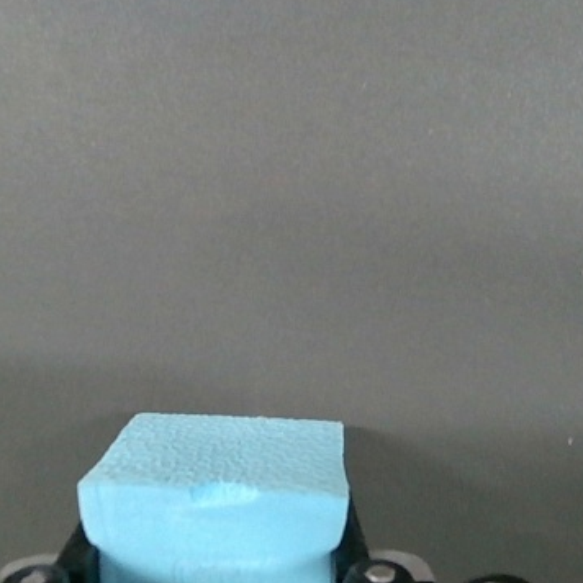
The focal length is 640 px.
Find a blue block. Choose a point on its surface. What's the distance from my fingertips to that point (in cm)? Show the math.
Where the fingertips would meet: at (225, 550), depth ≈ 16.4 cm
Blue block: at (215, 516), depth ≈ 13.3 cm
Ahead = object depth - fingertip depth = 13.3 - 16.4 = -3.1 cm
Right of the fingertips ≈ 0.0 cm
Down from the fingertips ≈ -1.9 cm
Distance = √(ahead² + right² + down²) = √((-3.1)² + 0.0² + (-1.9)²) = 3.6 cm
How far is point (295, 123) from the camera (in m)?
0.182
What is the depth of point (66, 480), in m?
0.198
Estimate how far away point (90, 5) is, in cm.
18.4
